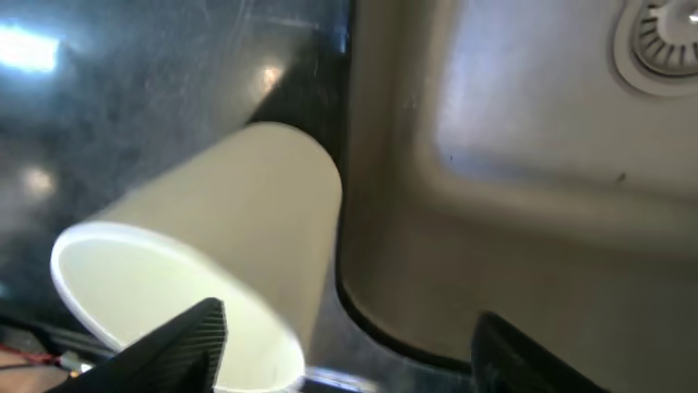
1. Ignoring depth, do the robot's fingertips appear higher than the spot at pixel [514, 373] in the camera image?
yes
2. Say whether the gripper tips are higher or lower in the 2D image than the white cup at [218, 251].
lower
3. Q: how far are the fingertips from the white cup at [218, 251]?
4.0 centimeters
